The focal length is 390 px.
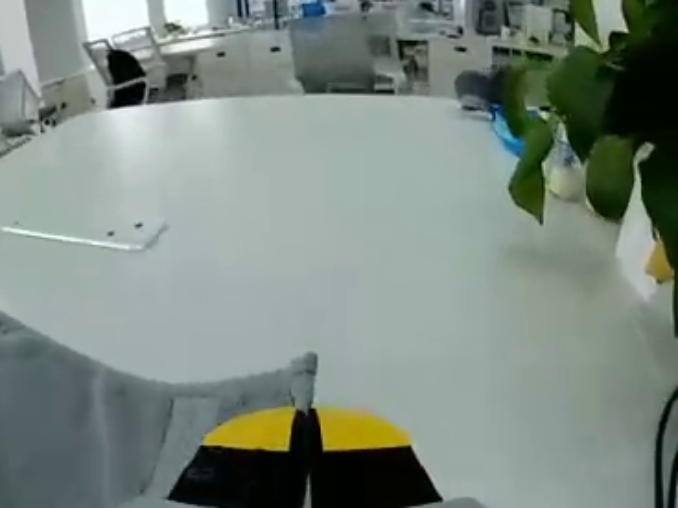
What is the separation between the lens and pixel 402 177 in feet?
1.509

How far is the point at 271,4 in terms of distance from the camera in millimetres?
4834

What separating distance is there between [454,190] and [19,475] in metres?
0.481

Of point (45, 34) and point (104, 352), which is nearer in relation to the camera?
point (104, 352)

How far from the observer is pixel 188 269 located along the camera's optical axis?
1.068 feet

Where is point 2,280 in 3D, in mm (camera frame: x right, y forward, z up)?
(-361, 305, -35)

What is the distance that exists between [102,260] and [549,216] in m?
0.473

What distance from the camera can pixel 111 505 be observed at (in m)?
0.153

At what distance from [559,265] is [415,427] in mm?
209

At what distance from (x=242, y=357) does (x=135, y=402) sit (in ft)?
0.257

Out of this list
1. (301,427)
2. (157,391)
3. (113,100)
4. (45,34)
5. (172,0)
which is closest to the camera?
(301,427)

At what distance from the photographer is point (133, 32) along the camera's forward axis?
7.216 ft

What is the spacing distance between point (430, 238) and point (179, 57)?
289.8 centimetres

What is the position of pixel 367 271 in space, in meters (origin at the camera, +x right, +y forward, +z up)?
(0.024, 0.319, -0.014)

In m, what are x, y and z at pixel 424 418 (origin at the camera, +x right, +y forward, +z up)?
(0.051, 0.209, -0.096)

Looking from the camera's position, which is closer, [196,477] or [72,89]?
[196,477]

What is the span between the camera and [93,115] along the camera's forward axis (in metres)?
0.919

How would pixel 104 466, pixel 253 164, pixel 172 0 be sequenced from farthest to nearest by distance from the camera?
1. pixel 172 0
2. pixel 253 164
3. pixel 104 466

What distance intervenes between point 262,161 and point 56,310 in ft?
1.101

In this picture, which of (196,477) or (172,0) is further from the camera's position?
(172,0)

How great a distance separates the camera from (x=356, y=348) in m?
0.254

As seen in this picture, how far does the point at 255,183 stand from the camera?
0.461 meters

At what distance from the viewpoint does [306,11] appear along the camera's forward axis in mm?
2844
